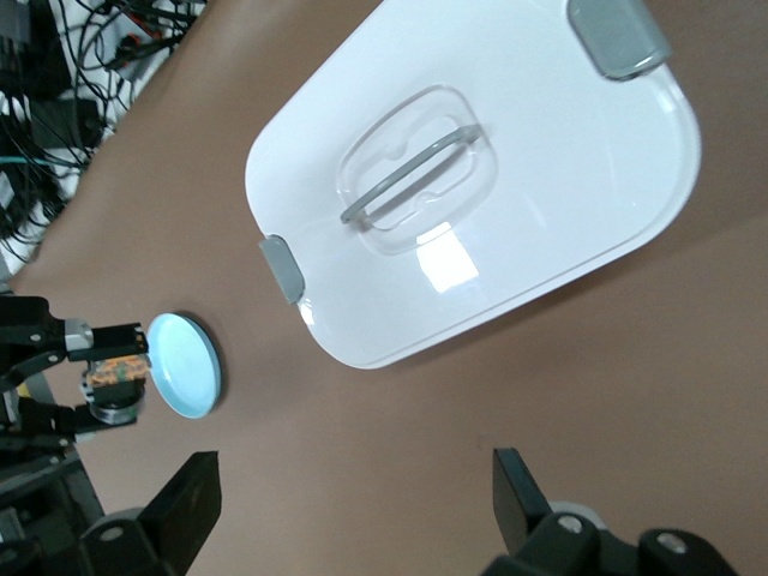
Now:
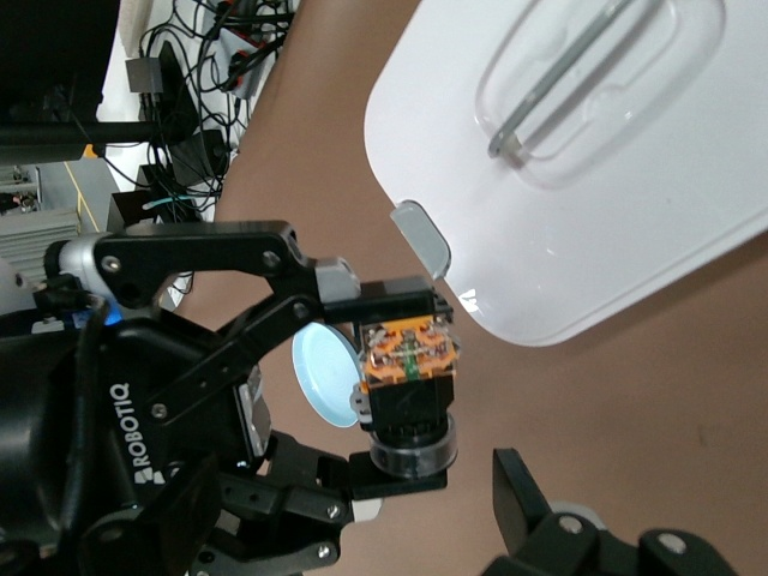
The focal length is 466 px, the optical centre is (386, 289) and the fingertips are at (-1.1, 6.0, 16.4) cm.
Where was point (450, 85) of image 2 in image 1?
[321, 156]
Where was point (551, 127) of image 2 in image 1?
[389, 209]
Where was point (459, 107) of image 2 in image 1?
[325, 174]
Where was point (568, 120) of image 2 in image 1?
[401, 207]
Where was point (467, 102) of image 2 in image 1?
[332, 173]
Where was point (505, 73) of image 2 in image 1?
[362, 159]
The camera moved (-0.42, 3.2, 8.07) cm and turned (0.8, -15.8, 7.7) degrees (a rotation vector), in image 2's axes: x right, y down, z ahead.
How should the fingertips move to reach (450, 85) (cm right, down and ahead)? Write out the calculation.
Same point in image 1: (321, 156)
Lens distortion: small
Without the rotation = (321, 156) rotated by (-0.8, 15.8, -7.7) degrees = (433, 165)
Shift in y = 165 - 85 = 80 px
Pixels from centre = 165 - 289 = -124 px
Depth = (focal length * move down - pixels from centre * move ahead) / shift = (466 * 3.2 - (-124) * 8.07) / 80 = (1491.2 - (-1000.68)) / 80 = 2491.88 / 80 = 31.1 cm
Right of the camera = (x - centre x) * depth / focal length = (450 - 386) * 31.1 / 466 = 4.3 cm
Down from the camera = (y - centre y) * depth / focal length = (85 - 289) * 31.1 / 466 = -13.6 cm
From the fingertips = (right, down, depth) - fingertips = (4.3, -13.6, 31.1) - (-1.1, 6.0, 16.4) = (5.4, -19.6, 14.7) cm
Would closing now pinch that exact spot? no
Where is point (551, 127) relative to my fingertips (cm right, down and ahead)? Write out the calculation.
Same point in image 1: (389, 209)
Lens distortion: small
Without the rotation = (389, 209) rotated by (-0.8, 15.8, -7.7) degrees = (510, 204)
Shift in y = 204 - 127 = 77 px
Pixels from centre = 204 - 289 = -85 px
Depth = (focal length * move down - pixels from centre * move ahead) / shift = (466 * 3.2 - (-85) * 8.07) / 77 = (1491.2 - (-685.95)) / 77 = 2177.15 / 77 = 28.3 cm
Right of the camera = (x - centre x) * depth / focal length = (551 - 386) * 28.3 / 466 = 10.0 cm
Down from the camera = (y - centre y) * depth / focal length = (127 - 289) * 28.3 / 466 = -9.8 cm
From the fingertips = (right, down, depth) - fingertips = (10.0, -9.8, 28.3) - (-1.1, 6.0, 16.4) = (11.1, -15.8, 11.9) cm
Would closing now pinch that exact spot? no
